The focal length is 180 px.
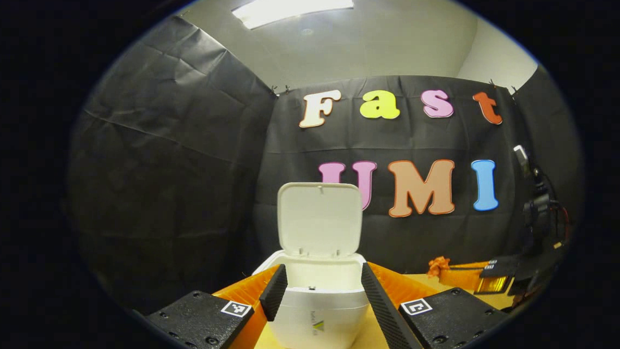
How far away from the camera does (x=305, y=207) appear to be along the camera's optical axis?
389 mm

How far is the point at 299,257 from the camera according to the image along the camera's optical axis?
388 millimetres

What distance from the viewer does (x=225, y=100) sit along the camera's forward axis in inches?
27.80

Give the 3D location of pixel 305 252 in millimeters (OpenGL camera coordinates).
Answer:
(-16, -221, -392)

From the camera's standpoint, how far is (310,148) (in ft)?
3.38

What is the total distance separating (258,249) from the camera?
95.9 cm

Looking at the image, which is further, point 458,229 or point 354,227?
point 458,229

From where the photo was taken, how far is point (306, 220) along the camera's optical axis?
0.39 meters

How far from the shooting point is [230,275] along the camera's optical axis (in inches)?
27.19

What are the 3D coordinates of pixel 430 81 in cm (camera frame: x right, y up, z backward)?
(71.3, 65.9, -71.1)

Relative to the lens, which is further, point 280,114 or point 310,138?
point 280,114

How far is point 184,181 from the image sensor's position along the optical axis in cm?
52.4

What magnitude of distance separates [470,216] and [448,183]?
0.776 ft

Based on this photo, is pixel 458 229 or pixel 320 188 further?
pixel 458 229

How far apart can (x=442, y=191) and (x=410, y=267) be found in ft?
1.57

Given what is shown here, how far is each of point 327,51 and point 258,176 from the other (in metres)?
1.80

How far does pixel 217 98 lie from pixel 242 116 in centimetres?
22.2
